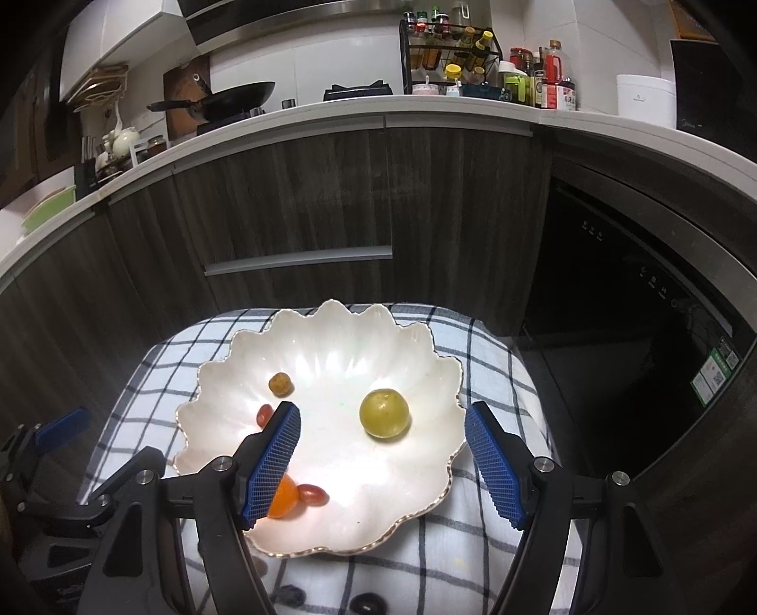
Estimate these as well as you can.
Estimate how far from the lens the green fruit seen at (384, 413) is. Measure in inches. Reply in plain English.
The picture puts the green fruit seen at (384, 413) at a depth of 10.0 inches.
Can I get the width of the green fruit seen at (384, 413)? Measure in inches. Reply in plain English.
The real width of the green fruit seen at (384, 413) is roughly 1.8 inches.
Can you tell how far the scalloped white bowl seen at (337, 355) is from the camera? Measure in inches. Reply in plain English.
The picture puts the scalloped white bowl seen at (337, 355) at a depth of 13.8 inches.
